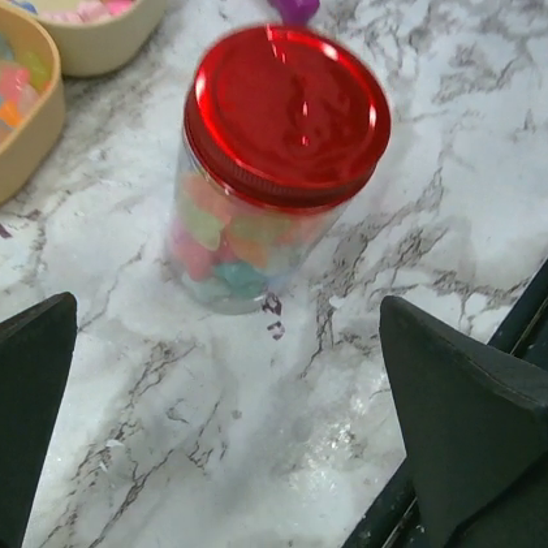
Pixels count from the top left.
Please check if the shiny red round lid at <288, 116>'s width goes beyond 1 in.
Answer:
Yes
Camera distance of the shiny red round lid at <288, 116>? Answer in inches. Tell me briefly.
Answer:
5.9 in.
